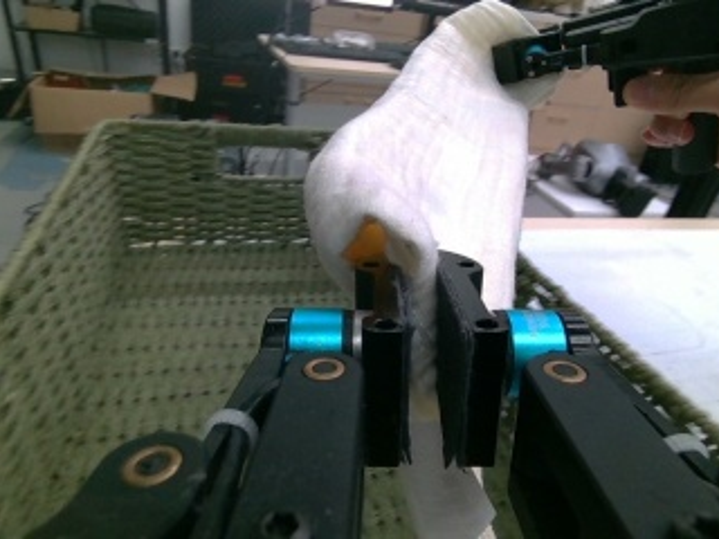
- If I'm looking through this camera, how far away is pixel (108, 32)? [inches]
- 100.7 in
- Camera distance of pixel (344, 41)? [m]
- 1.743 m
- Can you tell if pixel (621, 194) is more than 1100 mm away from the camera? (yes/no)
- yes
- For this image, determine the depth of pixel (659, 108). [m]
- 0.283 m
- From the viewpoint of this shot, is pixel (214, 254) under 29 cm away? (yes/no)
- no
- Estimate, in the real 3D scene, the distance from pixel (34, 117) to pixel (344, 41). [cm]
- 154.6 cm
